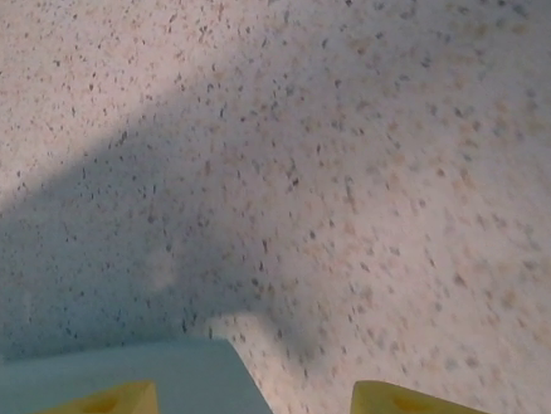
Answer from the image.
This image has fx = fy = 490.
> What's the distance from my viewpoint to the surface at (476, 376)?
Around 0.147 m
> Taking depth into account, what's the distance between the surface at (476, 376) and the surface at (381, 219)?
Around 0.055 m
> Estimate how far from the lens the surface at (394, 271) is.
Around 0.161 m
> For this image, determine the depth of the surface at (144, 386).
Around 0.085 m
